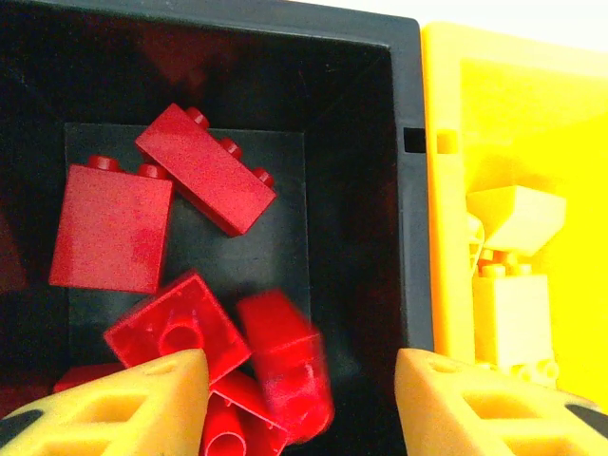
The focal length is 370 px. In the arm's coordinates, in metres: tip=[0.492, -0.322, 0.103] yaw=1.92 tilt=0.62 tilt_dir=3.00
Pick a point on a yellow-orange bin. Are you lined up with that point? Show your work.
Yellow-orange bin: pixel (442, 267)
Going straight down, the gripper lands at: (277, 349)
Gap right in the picture ~ 0.038 m
Gap up in the picture ~ 0.025 m
Picture right, in the arm's axes = (cos(yaw), sin(yaw)) = (cos(1.92), sin(1.92)) = (-0.342, 0.940)
Picture up, in the arm's axes = (-sin(yaw), cos(yaw)) = (-0.940, -0.342)
Move = gap right * picture right + gap up * picture up = 0.038 * (-0.342, 0.940) + 0.025 * (-0.940, -0.342) = (-0.036, 0.027) m
New position = tip + move = (0.492, -0.322) + (-0.036, 0.027) = (0.456, -0.295) m
Distance to move = sqrt((-0.036)**2 + 0.027**2) = 0.045 m
Lined up (within 0.02 m)? 0.045 >= 0.02, so no
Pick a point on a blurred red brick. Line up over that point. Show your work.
Blurred red brick: pixel (286, 361)
Going straight down, the gripper lands at: (277, 349)
Gap right in the picture ~ 0.003 m
Gap up in the picture ~ -0.004 m
Picture right, in the arm's axes = (cos(yaw), sin(yaw)) = (cos(1.92), sin(1.92)) = (-0.342, 0.940)
Picture up, in the arm's axes = (-sin(yaw), cos(yaw)) = (-0.940, -0.342)
Move = gap right * picture right + gap up * picture up = 0.003 * (-0.342, 0.940) + (-0.004) * (-0.940, -0.342) = (0.003, 0.004) m
New position = tip + move = (0.492, -0.322) + (0.003, 0.004) = (0.495, -0.318) m
Distance to move = sqrt(0.003**2 + 0.004**2) = 0.005 m
Already lined up (within 0.02 m)? 0.005 < 0.02, so yes
